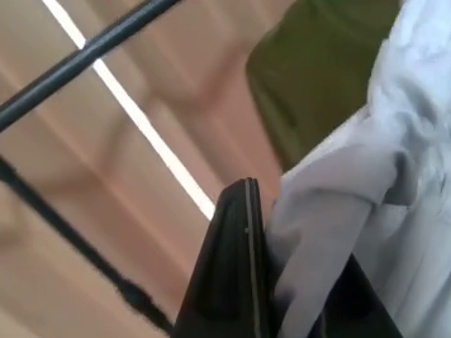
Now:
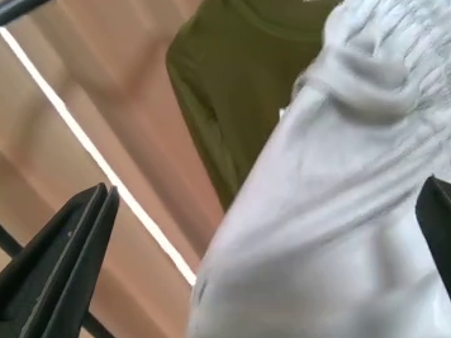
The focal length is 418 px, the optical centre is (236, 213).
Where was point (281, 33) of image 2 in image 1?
[373, 41]
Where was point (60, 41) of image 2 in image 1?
[142, 57]
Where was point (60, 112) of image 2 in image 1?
[143, 127]
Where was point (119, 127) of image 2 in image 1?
[198, 137]
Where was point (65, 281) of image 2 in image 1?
on the gripper
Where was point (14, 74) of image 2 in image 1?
[100, 93]
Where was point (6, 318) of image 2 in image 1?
on the gripper
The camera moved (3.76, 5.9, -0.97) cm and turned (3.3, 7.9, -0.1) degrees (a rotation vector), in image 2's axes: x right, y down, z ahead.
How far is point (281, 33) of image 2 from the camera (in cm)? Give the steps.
In image 1: (373, 41)
Lens distortion: small
Corrected for the turn = (373, 41) rotated by (-3.3, -7.9, 0.1) degrees = (310, 74)
Disparity in y = 74 - 33 = 41 px
Pixels from centre = 74 - 213 = -139 px
Depth = (focal length * move down - pixels from centre * move ahead) / disparity = (418 * 5.9 - (-139) * (-0.97)) / 41 = (2466.2 - 134.83) / 41 = 2331.37 / 41 = 56.9 cm
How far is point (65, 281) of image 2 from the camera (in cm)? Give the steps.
In image 1: it moves with the camera, so can't triangulate
Depth: about 11.2 cm
